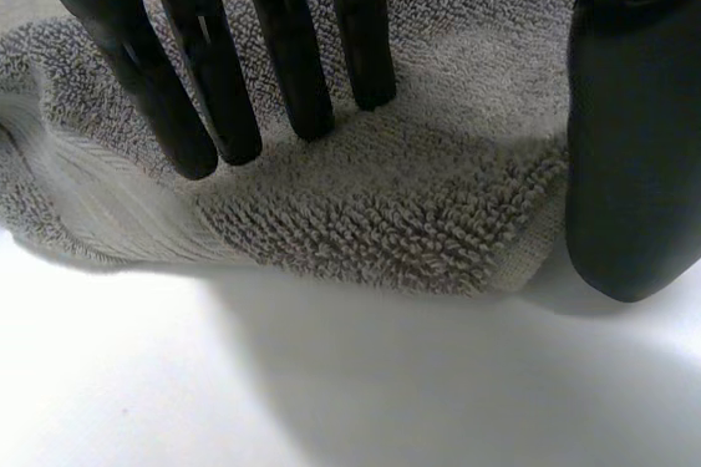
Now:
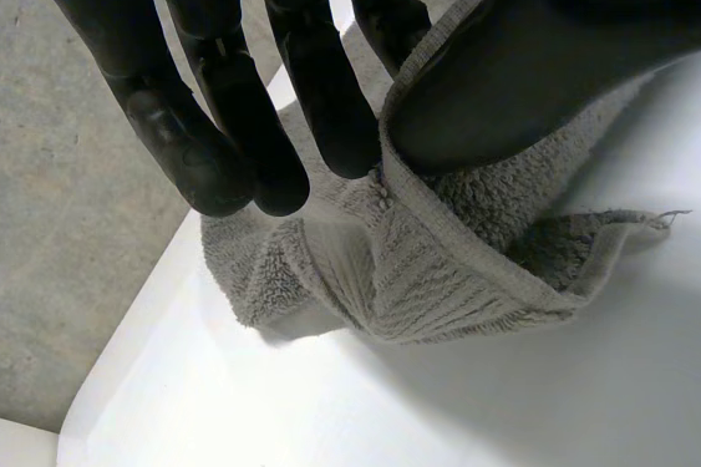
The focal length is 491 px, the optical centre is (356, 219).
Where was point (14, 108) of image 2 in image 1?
out of view
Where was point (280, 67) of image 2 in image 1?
hidden
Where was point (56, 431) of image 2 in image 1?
out of view
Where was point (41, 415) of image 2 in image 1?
out of view
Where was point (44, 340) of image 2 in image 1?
out of view
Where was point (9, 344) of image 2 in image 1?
out of view
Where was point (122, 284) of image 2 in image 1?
out of view
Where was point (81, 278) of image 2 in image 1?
out of view
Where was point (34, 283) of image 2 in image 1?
out of view
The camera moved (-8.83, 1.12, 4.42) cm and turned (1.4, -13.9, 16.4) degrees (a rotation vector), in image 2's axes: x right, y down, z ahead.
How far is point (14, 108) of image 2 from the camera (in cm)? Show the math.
Same point in image 1: out of view, so can't triangulate
Depth ≈ 52.5 cm
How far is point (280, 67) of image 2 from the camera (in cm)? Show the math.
Same point in image 1: hidden, so can't triangulate
Depth ≈ 64.6 cm
